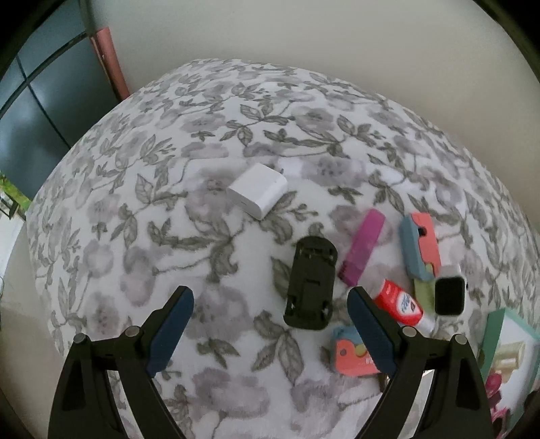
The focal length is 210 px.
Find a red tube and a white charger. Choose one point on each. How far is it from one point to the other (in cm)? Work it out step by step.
Red tube: at (402, 304), depth ~ 13.7 cm
White charger: at (257, 188), depth ~ 18.2 cm
Gap across the image ~ 15.4 cm
Depth gap = 18.2 - 13.7 = 4.5 cm
Total distance = sqrt(gap across the image**2 + depth gap**2) = sqrt(15.4**2 + 4.5**2) = 16.0 cm
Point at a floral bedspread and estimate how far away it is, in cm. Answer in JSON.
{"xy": [203, 134], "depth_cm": 26.1}
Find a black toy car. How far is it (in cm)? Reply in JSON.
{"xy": [311, 287], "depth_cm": 14.4}
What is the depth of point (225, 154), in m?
0.239
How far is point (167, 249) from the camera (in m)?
0.186
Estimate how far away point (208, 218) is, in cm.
19.9
